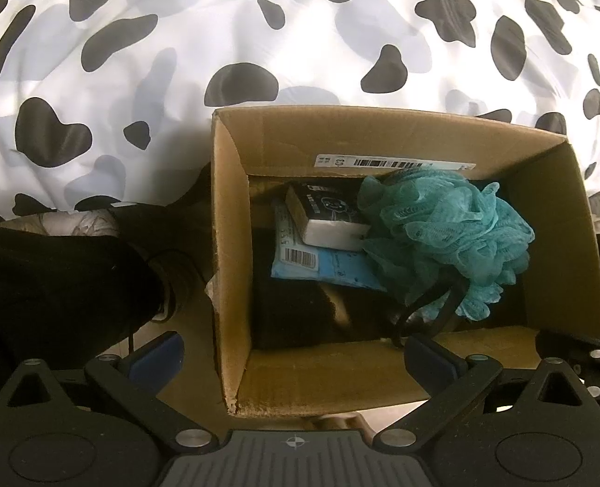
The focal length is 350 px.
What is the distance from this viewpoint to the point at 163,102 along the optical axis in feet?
0.691

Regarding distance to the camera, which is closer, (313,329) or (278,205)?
(313,329)

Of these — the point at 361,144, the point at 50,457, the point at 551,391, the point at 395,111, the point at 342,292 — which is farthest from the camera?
the point at 342,292

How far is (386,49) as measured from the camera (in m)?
0.221

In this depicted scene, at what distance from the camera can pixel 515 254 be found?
204 millimetres

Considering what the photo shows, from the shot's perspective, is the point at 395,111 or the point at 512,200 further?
the point at 512,200

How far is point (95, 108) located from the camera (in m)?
0.208

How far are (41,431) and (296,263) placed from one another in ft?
0.646

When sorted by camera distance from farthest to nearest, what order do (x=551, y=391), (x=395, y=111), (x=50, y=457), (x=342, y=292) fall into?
(x=342, y=292)
(x=395, y=111)
(x=551, y=391)
(x=50, y=457)

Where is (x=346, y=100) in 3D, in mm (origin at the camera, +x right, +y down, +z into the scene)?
(33, -101, 227)

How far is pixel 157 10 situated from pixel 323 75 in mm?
130

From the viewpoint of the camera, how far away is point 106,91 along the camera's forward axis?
0.202 meters

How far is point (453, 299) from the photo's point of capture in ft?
0.650

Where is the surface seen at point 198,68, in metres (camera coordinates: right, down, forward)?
(-0.067, -0.118, 0.204)

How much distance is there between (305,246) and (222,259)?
9.6cm

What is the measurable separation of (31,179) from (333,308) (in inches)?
10.69

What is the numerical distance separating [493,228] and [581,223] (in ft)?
0.285

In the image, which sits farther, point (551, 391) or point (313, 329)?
point (313, 329)

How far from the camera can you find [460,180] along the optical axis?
8.60 inches

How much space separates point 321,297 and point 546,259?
0.634 ft

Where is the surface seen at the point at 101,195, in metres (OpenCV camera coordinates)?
(-0.171, -0.043, 0.262)

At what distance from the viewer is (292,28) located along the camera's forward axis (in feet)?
0.691

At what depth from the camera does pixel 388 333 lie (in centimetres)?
23.6
